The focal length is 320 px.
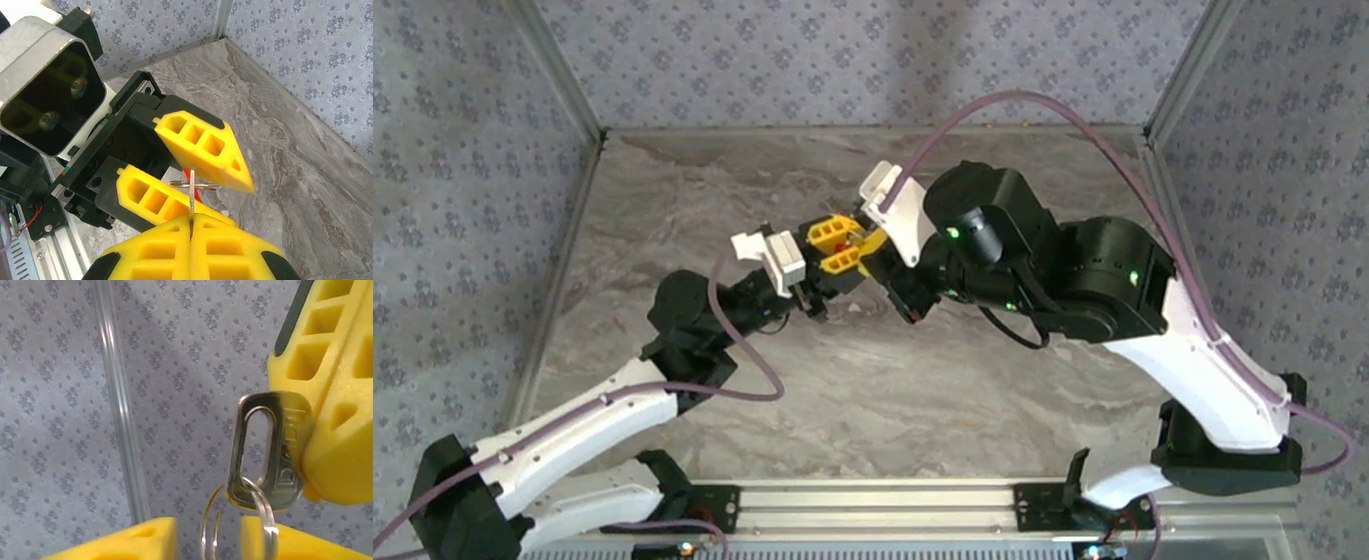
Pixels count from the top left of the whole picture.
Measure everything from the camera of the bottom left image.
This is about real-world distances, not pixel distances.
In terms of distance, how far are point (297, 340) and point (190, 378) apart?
72.5cm

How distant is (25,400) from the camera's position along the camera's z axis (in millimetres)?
687

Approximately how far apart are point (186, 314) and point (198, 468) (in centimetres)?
38.5

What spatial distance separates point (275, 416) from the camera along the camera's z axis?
0.065 m

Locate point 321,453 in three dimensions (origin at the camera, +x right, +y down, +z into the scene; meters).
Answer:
(0.027, 0.007, 0.064)

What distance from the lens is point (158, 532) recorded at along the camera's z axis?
8.0 cm

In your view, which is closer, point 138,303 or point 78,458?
point 78,458

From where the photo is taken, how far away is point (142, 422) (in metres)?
0.895

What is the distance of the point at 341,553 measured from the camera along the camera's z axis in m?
0.068

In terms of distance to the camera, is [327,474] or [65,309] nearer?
[327,474]

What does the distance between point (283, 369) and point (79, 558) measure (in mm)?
66

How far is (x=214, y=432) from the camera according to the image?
2.602 feet

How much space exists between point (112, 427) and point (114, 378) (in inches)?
5.21

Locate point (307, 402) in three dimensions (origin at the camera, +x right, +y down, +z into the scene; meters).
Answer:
(0.026, -0.004, 0.068)

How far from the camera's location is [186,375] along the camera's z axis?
0.807 m

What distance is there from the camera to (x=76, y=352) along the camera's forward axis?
80.9 cm

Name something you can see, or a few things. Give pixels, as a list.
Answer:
- key (265, 453)

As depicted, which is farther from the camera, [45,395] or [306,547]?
[45,395]
